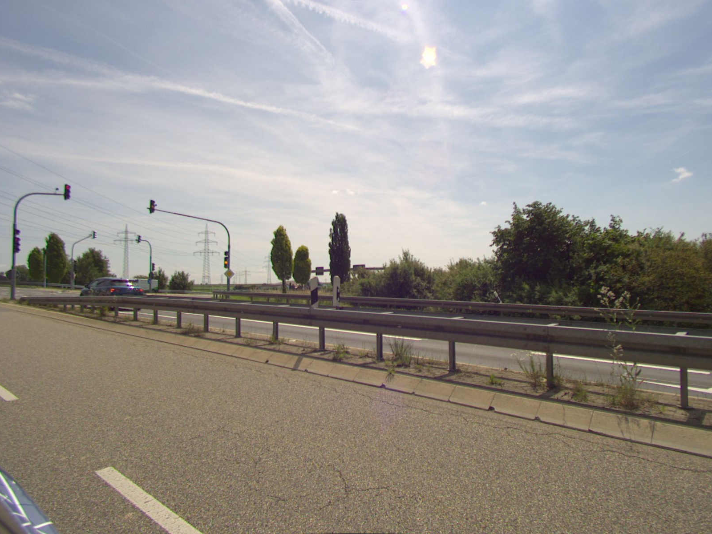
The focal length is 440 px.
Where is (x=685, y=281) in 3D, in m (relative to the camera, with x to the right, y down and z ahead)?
(11.65, 0.50, 15.63)

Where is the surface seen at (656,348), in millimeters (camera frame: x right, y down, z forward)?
(2977, 786, 4376)

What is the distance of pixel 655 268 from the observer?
1723 centimetres

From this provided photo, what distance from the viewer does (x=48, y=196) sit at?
83.2ft

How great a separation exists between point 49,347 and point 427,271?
26.5 meters

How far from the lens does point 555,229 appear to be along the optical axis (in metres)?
20.6

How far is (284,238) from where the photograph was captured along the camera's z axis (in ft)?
118

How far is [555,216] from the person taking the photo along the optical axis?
20705 mm

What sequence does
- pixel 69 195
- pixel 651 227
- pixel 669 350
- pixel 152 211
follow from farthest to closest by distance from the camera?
pixel 152 211 → pixel 69 195 → pixel 651 227 → pixel 669 350

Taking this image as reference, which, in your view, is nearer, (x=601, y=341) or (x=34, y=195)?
(x=601, y=341)

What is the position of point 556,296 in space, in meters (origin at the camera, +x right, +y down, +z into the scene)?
(8.16, 1.16, 18.05)

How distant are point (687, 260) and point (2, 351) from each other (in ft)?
67.4

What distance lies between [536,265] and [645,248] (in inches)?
174

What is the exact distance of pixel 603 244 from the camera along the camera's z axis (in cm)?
1991

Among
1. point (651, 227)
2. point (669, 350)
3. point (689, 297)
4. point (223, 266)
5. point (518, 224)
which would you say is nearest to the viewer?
point (669, 350)

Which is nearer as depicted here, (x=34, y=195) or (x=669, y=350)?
(x=669, y=350)

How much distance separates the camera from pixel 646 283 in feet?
55.9

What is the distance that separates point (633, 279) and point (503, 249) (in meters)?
5.92

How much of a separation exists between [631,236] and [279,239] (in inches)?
954

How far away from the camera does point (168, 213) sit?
31.1 meters

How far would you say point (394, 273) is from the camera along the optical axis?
31.5 metres

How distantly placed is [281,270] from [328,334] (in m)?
23.6
